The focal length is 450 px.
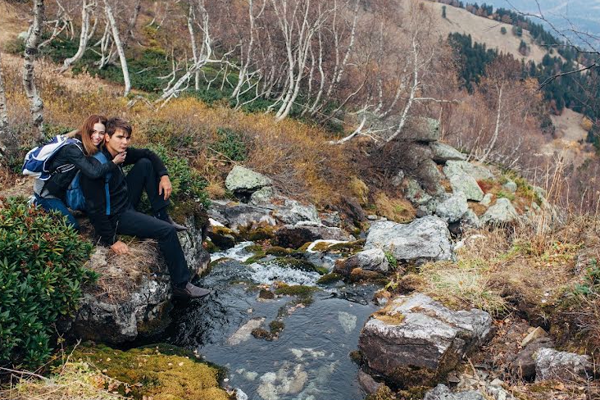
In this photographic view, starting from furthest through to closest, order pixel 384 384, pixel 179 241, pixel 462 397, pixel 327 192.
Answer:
pixel 327 192, pixel 179 241, pixel 384 384, pixel 462 397

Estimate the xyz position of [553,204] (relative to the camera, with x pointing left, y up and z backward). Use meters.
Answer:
(-4.63, -0.08, -8.30)

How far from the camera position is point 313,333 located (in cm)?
582

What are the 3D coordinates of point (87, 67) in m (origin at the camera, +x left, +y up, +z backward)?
(9.54, 5.94, -20.05)

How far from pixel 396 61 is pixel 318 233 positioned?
46.7ft

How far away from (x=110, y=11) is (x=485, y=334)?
15.5 m

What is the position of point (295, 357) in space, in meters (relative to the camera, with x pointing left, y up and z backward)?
(0.05, -1.84, -5.25)

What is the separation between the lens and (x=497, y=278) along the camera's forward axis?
6.21m

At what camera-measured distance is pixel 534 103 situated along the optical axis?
3390cm

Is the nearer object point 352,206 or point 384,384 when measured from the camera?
point 384,384

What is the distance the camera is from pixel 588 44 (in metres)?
4.24

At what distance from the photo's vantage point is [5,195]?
6233 mm

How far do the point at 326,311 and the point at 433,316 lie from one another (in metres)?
1.70

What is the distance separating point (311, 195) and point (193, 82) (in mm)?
13268

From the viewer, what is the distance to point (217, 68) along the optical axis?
91.1 feet

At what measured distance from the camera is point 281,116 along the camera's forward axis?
18.0 m

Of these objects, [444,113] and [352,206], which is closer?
[352,206]

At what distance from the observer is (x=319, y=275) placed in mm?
7903

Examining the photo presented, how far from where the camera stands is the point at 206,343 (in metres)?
5.49

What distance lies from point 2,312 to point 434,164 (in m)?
20.9

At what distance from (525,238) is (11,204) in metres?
7.37

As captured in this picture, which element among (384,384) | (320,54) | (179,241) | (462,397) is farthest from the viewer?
(320,54)

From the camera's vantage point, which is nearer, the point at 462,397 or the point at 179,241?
the point at 462,397
